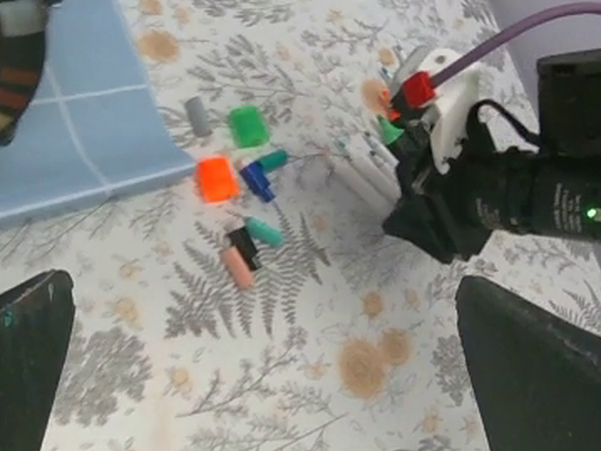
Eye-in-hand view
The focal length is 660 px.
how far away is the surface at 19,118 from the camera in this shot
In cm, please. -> 40.7 cm.
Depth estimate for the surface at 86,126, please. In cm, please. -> 45.6 cm.
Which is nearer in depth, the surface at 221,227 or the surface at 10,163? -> The surface at 10,163.
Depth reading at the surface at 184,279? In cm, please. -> 46.3 cm.
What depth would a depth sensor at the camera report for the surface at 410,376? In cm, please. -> 54.7 cm.
